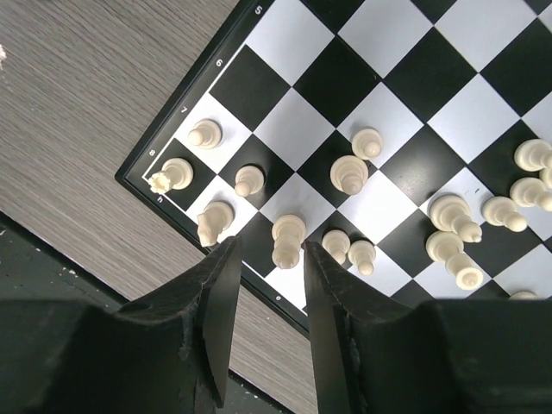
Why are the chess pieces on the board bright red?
They aren't red; the chess pieces are cream-coloured.
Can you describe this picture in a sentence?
A dark two-fingered gripper is held over a black and white chessboard with cream-coloured chess pieces on it, resting on a grey wood-grain surface.
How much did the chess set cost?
I can't tell the price of the chess set from the photo.
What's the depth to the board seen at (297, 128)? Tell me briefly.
Roughly 17.8 cm from the viewpoint.
